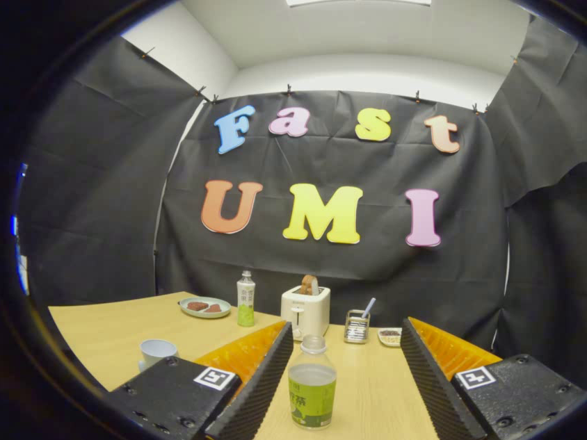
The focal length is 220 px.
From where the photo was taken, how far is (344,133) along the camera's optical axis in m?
1.022

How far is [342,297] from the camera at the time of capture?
32.85 inches

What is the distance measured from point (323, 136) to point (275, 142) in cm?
24.3

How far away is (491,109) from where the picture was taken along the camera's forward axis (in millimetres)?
707

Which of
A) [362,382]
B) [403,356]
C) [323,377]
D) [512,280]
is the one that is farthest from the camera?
[512,280]

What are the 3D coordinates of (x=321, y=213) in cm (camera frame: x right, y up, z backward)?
(11.9, 3.4, -94.9)

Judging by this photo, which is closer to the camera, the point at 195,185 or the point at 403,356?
the point at 403,356

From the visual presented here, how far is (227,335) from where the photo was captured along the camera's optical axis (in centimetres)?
57.1

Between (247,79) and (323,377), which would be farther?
(247,79)

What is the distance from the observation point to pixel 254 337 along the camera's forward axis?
0.383ft

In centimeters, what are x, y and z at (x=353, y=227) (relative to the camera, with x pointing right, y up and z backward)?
(24.6, -3.6, -89.8)

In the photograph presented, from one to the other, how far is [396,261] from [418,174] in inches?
18.46

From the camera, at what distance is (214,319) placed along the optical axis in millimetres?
696

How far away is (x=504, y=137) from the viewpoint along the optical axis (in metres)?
0.643

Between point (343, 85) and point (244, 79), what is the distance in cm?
86.1

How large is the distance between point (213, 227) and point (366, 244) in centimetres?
71.0

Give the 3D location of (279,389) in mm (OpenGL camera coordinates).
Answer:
(-59, -370, -311)

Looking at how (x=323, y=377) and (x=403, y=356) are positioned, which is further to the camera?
(x=403, y=356)

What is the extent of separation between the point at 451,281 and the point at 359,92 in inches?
49.47

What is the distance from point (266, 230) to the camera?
982mm

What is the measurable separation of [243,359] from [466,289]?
0.967 m

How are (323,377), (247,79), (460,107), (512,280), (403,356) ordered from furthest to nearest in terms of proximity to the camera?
(247,79) → (460,107) → (512,280) → (403,356) → (323,377)

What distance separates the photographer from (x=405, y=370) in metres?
0.354
